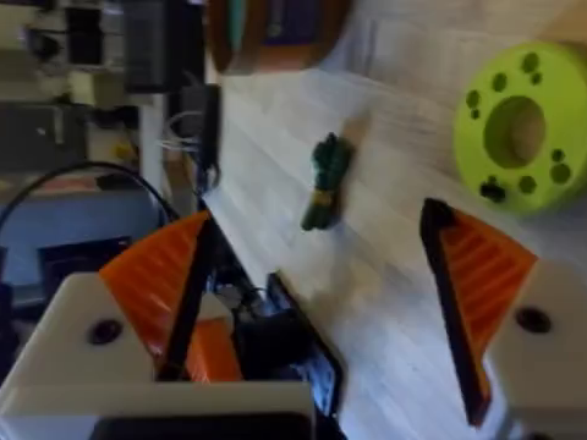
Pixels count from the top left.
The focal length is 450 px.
* **line length the small green vegetable located at (328, 183) to the spot at pixel (281, 25):** 15.2 cm.
* **true distance the spot at pixel (290, 304) to the spot at pixel (254, 225):** 17.3 cm.
* **the small green vegetable located at (328, 183) depth estimate:** 43.7 cm.
* **closest between the spot at pixel (281, 25) and the spot at pixel (240, 95):** The spot at pixel (281, 25).
* **the spot at pixel (300, 137) depth estimate:** 53.6 cm.
